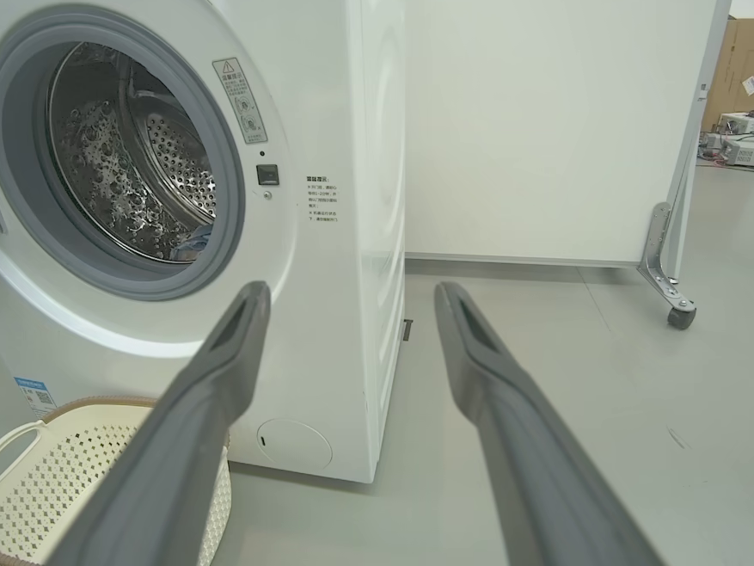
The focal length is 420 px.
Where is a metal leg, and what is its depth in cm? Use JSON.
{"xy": [682, 315], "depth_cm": 90.1}
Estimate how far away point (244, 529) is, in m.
0.60
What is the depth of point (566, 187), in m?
0.99
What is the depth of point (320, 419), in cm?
56.9
